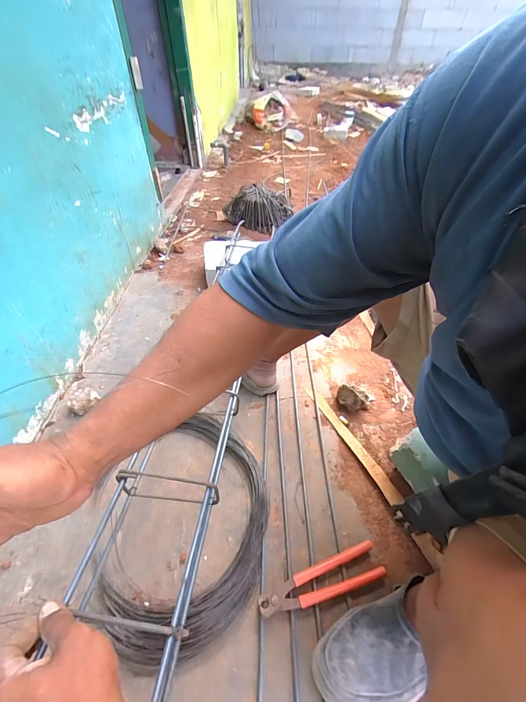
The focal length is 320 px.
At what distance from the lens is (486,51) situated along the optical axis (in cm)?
19.6

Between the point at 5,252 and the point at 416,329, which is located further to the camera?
the point at 5,252

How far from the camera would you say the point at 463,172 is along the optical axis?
21.2cm

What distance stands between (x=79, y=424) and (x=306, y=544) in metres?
0.479

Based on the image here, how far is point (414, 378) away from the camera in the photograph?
20.11 inches

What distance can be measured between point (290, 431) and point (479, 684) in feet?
1.982

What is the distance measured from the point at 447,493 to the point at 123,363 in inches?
32.48

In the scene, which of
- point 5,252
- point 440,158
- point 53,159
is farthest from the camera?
point 53,159

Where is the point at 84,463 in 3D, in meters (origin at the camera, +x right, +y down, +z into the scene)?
(-0.167, 0.106, 0.301)

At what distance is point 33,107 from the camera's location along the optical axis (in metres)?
0.682

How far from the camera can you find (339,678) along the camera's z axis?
1.415ft

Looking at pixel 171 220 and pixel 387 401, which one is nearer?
pixel 387 401

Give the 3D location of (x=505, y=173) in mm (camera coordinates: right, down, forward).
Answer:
(150, -109, 196)

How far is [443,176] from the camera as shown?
22.3 cm

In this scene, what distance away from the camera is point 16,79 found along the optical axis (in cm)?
62.9

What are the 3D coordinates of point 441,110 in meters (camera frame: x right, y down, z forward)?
(0.119, -0.159, 0.212)

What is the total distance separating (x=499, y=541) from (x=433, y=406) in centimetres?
17.0

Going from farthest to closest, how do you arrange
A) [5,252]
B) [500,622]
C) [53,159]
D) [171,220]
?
[171,220] > [53,159] > [5,252] > [500,622]

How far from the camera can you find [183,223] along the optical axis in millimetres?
1488

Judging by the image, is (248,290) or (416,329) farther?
(416,329)

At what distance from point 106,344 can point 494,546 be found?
0.950 m

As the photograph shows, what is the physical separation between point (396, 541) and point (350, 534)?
9.0 centimetres

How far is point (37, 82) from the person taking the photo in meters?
0.693
